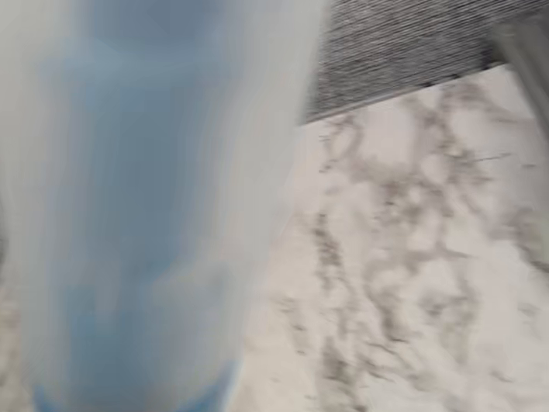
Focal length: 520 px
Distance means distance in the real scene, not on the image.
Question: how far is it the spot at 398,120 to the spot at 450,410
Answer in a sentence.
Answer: They're about 31.3 cm apart.

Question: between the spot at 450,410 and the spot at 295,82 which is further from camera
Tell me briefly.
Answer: The spot at 450,410, by depth.

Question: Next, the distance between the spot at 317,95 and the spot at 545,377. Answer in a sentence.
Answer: I'd say 43.0 cm.

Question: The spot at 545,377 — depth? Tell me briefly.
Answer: 44.7 cm from the camera.

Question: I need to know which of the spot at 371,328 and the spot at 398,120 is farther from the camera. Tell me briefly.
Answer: Looks like the spot at 398,120.

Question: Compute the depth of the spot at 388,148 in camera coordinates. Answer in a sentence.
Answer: It's about 63.2 cm away.

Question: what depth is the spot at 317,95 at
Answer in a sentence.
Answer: It's 77.1 cm away.

